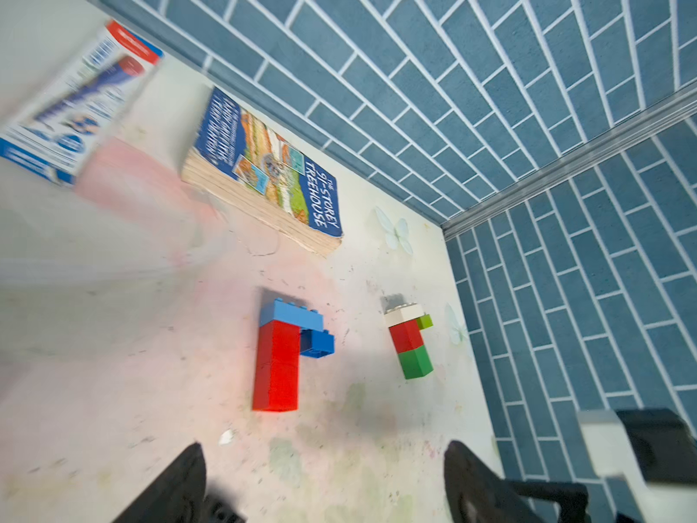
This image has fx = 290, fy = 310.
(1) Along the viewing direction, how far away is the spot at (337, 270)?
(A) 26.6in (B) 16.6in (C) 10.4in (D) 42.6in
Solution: B
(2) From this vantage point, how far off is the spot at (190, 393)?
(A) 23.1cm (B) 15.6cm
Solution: A
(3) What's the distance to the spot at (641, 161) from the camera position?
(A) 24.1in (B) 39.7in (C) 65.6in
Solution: A
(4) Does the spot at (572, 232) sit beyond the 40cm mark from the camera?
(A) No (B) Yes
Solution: B
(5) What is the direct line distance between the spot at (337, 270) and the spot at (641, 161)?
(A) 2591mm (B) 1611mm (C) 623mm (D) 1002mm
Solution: C
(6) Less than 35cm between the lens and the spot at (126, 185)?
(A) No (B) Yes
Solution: B
